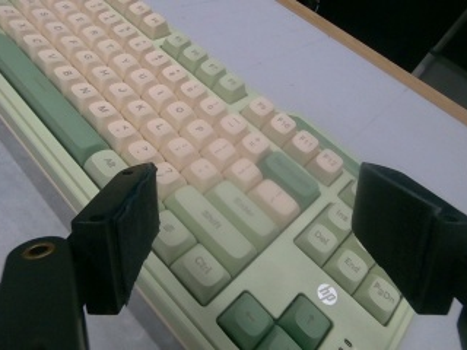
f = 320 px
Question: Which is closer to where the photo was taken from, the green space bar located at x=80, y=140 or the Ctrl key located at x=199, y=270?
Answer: The Ctrl key.

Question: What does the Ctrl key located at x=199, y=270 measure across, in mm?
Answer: 22 millimeters.

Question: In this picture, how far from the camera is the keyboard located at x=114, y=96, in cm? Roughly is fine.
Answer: 19 centimeters.

